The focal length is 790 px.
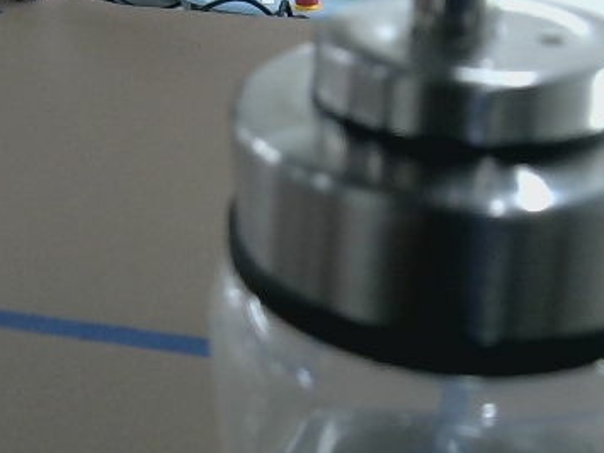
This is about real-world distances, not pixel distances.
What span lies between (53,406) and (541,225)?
181mm

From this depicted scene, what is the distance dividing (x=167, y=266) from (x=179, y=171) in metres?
0.09

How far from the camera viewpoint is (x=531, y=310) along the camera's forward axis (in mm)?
278

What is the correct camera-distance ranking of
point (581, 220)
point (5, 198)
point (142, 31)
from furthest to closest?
point (142, 31)
point (5, 198)
point (581, 220)

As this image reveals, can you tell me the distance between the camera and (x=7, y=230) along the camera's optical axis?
1.225 feet

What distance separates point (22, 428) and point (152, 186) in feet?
0.55

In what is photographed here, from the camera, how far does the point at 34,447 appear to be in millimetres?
262

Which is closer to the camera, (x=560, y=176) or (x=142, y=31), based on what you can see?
(x=560, y=176)

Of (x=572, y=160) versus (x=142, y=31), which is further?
(x=142, y=31)

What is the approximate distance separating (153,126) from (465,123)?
0.23 metres

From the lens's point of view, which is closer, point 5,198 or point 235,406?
point 235,406

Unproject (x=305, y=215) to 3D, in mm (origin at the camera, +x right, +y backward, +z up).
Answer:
(1, -281, 4)

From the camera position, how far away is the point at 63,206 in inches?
15.47

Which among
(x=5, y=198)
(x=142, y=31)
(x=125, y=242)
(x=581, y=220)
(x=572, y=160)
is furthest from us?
(x=142, y=31)

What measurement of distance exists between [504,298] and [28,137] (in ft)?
0.99

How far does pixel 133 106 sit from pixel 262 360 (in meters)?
0.26

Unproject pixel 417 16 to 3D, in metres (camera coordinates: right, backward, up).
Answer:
(0.045, -0.305, 0.082)

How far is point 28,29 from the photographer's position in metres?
0.62

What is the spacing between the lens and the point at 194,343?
11.99 inches

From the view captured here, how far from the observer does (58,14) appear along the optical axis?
25.56 inches

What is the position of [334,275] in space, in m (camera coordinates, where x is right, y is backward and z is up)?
(0.011, -0.277, -0.017)

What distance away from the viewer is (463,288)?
0.27 m

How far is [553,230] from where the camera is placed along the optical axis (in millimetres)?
277
